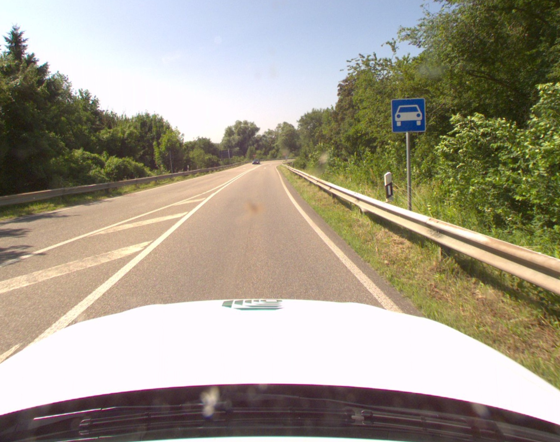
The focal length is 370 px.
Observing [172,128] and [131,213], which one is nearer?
[131,213]

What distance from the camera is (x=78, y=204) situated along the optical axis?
14.5m

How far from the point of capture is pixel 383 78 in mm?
27834

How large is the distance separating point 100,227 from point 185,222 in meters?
2.04

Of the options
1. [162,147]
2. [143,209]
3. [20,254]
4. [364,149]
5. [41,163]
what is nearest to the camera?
[20,254]

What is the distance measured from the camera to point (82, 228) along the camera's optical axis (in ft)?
28.2

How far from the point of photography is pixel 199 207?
12.4 m

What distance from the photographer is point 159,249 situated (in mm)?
6520

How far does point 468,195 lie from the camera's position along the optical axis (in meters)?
9.69

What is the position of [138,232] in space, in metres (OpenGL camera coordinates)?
(-3.15, -0.25, -8.03)

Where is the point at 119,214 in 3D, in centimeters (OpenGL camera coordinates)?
(-496, 20, -1106)

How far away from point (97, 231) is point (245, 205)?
5525mm

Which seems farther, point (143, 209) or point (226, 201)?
point (226, 201)

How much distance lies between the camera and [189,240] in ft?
23.8

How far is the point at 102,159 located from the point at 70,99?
61.1 ft

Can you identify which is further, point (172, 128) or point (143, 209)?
point (172, 128)

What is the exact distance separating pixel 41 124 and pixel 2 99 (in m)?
3.78

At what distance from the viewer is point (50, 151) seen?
19.5 m

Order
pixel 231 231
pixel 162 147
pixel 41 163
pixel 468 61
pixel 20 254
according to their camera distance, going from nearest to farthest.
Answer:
pixel 20 254
pixel 231 231
pixel 468 61
pixel 41 163
pixel 162 147

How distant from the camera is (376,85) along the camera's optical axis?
27.9 metres

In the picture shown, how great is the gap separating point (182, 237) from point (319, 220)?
3749mm

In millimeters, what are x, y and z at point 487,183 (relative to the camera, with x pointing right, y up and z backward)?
(4461, 861, -8483)

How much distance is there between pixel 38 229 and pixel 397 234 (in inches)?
319
